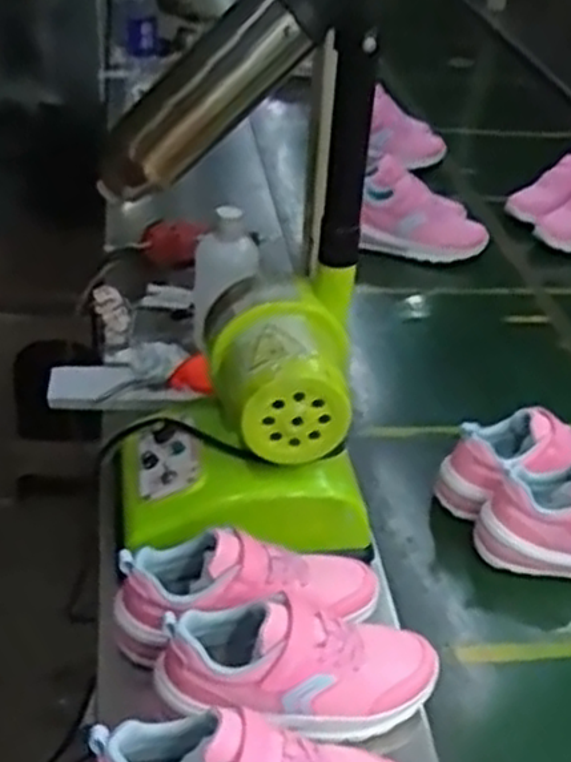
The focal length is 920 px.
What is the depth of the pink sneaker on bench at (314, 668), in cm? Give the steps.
Edge pixels: (167, 639), (434, 690)
Real size ≈ 21.3 cm
Size in pixels = √((434 − 167)² + (690 − 639)²) = 272 px
Depth = focal length × real size ÷ size in pixels = 920 × 21.3 ÷ 272 = 72.0 cm
